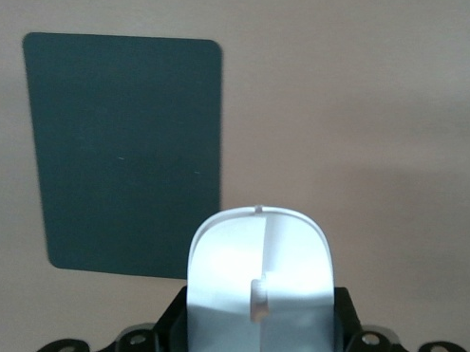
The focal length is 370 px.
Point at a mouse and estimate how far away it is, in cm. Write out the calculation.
Position in the image: (261, 302)
Edges: (187, 303), (332, 303)
Size in the image = 332 - 187 = 145 px
True size: about 5.3 cm
Depth = focal length * true size / size in the image = 370 * 5.3 / 145 = 13.5 cm
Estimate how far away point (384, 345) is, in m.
0.111
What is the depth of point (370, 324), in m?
0.339
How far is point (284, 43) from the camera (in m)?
0.283
